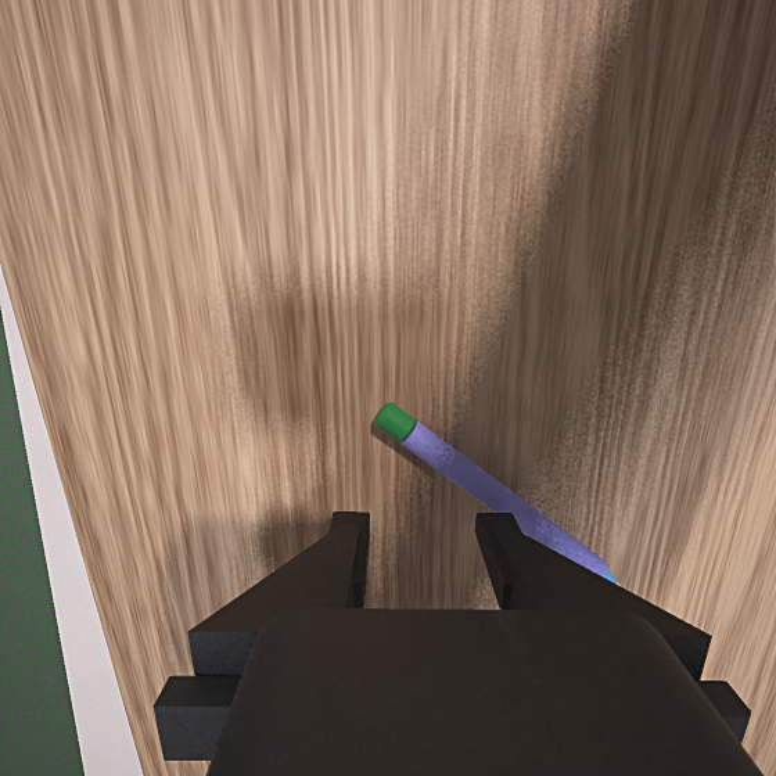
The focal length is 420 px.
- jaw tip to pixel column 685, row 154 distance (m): 0.12
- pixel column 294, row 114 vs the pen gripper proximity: pen
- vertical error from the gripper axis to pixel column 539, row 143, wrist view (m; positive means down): -0.10
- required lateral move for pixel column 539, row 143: right
